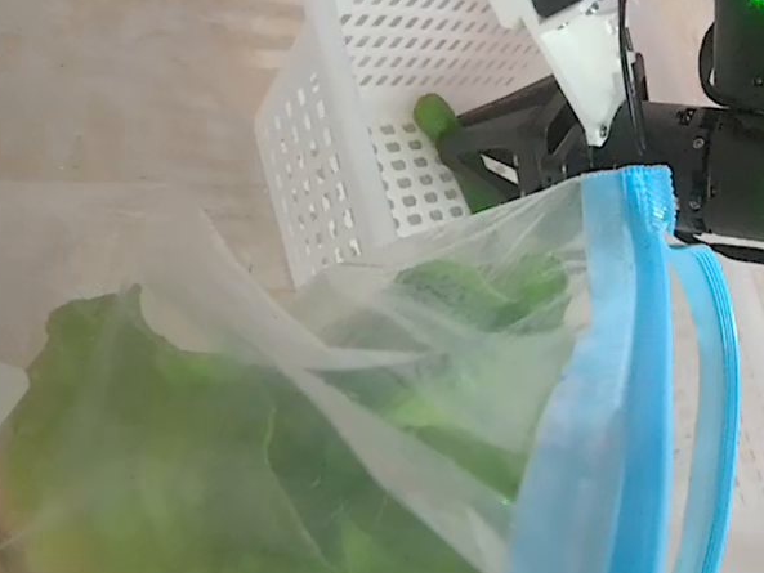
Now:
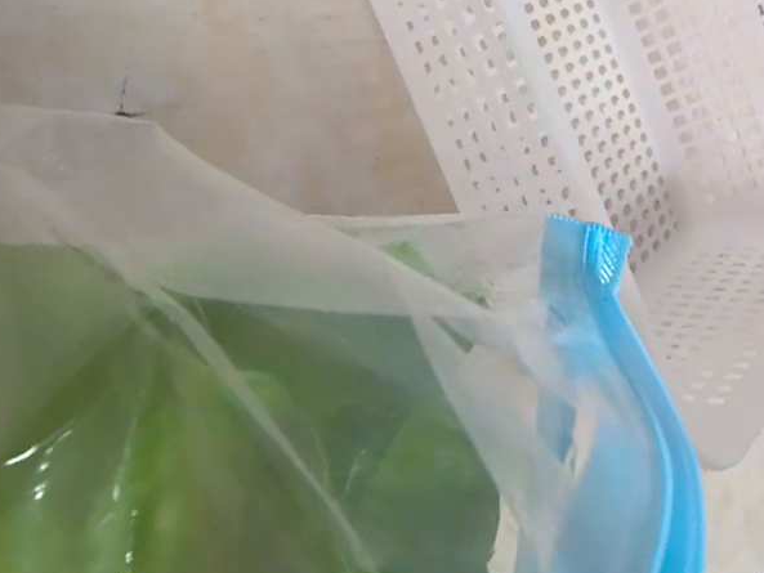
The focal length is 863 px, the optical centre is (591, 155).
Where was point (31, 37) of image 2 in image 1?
[183, 230]
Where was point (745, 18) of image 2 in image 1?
hidden
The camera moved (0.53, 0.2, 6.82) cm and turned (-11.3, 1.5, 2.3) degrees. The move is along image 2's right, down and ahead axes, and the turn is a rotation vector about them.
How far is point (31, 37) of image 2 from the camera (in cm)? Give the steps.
In image 1: (183, 230)
Lens distortion: small, but non-square pixels can throw off triangulation
Depth ≈ 28.0 cm
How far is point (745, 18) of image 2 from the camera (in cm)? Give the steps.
In image 1: hidden, so can't triangulate
Depth ≈ 53.7 cm
